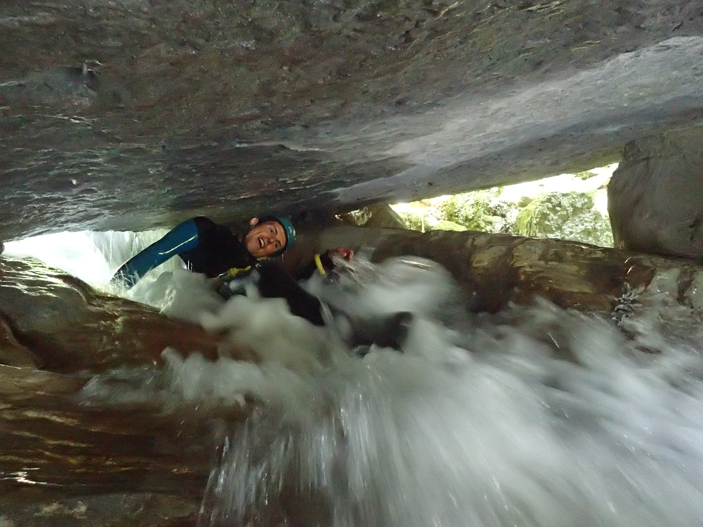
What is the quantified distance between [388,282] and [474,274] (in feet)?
3.25

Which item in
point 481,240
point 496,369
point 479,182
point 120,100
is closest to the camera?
point 120,100

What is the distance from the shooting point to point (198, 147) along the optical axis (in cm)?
256

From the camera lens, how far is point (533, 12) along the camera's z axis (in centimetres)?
181

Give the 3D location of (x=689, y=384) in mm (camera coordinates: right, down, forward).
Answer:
(1847, 661, 2639)

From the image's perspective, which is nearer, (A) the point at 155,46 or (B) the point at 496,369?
(A) the point at 155,46

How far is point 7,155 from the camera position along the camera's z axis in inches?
84.5

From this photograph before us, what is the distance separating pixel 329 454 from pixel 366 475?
185 millimetres

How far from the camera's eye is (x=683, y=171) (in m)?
3.15

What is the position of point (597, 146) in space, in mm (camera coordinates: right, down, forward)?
(2140, -1020, 4185)

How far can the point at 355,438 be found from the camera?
2254 mm

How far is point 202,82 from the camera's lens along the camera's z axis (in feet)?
6.15

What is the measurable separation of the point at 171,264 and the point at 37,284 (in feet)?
8.12

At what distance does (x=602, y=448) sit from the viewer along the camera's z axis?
2288 millimetres

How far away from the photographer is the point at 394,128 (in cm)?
285

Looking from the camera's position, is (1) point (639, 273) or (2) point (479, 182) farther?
(2) point (479, 182)

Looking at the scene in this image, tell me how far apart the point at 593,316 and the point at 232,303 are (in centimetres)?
307

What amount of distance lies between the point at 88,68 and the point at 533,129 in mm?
2805

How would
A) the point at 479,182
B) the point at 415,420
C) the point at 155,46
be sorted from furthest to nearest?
the point at 479,182 → the point at 415,420 → the point at 155,46

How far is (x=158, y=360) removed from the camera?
291 cm

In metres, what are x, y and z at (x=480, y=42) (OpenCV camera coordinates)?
(0.53, -0.91, 1.98)

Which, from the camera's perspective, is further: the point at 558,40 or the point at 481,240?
the point at 481,240

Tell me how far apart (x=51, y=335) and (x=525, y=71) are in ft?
9.94
